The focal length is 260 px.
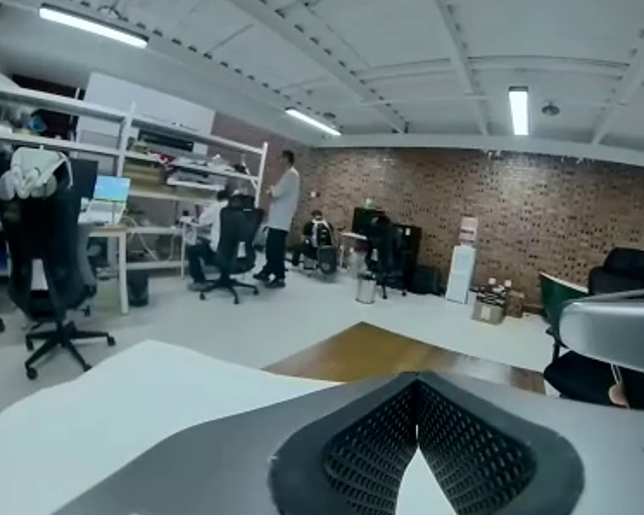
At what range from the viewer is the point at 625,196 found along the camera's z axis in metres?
1.91

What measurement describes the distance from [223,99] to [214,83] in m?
0.32

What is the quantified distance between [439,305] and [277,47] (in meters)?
3.81

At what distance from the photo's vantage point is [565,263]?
2582 millimetres

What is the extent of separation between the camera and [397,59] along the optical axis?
2268 millimetres

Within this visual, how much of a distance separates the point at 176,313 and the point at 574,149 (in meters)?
5.10

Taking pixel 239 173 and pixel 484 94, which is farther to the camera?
pixel 239 173

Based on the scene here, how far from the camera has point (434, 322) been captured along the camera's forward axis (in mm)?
2715

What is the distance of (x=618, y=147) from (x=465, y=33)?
2.93 meters

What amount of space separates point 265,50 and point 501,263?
425.7 centimetres

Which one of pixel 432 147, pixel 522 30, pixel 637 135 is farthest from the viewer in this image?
pixel 432 147

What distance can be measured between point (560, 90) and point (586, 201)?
1.69 meters

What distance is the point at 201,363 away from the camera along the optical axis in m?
0.41

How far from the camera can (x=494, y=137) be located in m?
3.04

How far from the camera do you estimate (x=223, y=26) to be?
2249mm

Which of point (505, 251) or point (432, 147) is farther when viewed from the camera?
point (432, 147)

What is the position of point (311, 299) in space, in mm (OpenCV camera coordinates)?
(-131, 505, 3186)

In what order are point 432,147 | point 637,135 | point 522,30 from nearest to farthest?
point 522,30 → point 637,135 → point 432,147

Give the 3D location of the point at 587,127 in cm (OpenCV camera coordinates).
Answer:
(342.0, -177.8, 201.9)

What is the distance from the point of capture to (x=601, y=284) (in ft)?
2.96

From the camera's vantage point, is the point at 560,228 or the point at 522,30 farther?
the point at 560,228

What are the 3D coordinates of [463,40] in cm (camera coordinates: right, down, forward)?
(112.8, -197.4, 164.1)

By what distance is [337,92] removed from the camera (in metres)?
3.42
